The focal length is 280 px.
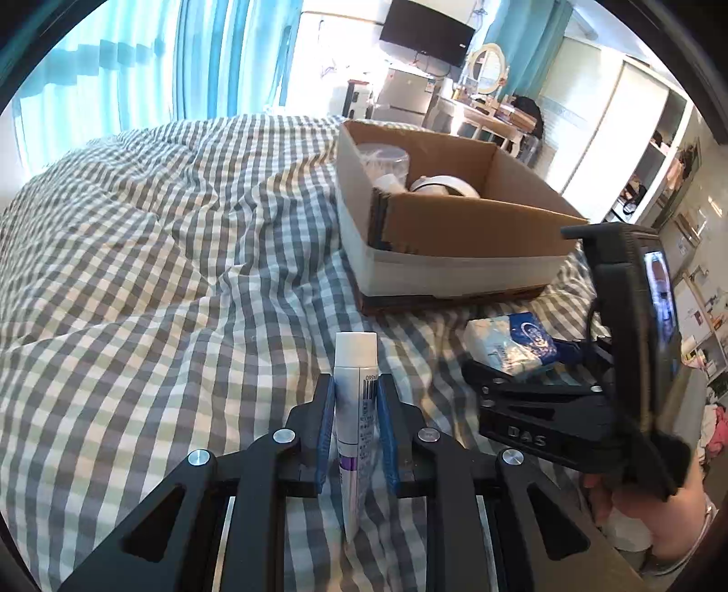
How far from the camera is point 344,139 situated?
231mm

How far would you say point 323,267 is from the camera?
0.272 metres

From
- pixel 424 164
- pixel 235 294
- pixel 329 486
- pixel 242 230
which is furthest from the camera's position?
pixel 424 164

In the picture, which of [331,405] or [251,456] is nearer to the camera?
[251,456]

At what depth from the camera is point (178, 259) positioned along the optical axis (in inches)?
8.69

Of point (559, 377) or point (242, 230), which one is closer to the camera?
point (559, 377)

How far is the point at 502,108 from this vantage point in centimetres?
165.5

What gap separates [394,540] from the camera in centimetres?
13.0

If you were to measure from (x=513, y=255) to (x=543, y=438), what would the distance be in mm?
148

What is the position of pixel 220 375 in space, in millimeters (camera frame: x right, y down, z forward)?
(-84, 40, 160)

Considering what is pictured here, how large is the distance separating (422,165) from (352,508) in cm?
35.5

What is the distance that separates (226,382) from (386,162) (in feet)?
0.764

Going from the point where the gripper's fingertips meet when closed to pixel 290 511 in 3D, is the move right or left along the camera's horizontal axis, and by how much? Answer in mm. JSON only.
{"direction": "left", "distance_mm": 30}

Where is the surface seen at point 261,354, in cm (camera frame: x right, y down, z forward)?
(-6.3, 2.9, 18.6)

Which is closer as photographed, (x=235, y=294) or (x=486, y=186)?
(x=235, y=294)

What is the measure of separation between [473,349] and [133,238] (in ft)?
1.019

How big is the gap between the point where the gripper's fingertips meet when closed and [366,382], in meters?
0.016

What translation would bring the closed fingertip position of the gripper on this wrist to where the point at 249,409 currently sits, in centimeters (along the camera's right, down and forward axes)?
(-6.3, 2.4, 2.4)

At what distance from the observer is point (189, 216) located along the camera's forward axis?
0.263 meters

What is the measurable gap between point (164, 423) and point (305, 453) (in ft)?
0.314

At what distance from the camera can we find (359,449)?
0.119 m

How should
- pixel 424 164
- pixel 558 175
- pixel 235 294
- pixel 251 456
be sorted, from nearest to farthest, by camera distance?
pixel 251 456 < pixel 235 294 < pixel 424 164 < pixel 558 175

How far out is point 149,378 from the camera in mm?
134

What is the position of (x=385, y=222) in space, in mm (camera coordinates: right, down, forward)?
(19, -54, 160)

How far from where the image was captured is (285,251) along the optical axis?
0.874ft

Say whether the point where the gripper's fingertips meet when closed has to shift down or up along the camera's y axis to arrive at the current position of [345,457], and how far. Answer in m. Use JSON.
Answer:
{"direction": "down", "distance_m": 0.033}

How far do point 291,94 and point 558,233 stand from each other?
2223mm
